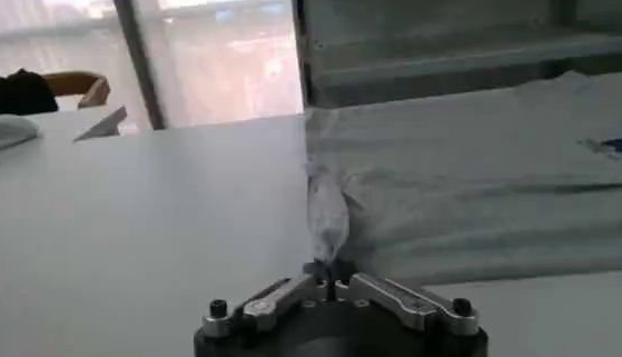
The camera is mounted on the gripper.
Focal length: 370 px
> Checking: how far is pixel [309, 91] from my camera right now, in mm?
946 millimetres
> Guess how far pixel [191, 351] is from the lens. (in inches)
7.2 inches
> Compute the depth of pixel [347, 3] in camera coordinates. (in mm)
1293 millimetres
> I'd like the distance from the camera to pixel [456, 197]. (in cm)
26.5 centimetres
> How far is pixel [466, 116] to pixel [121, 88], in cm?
164.8 centimetres
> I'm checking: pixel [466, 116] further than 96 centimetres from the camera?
No
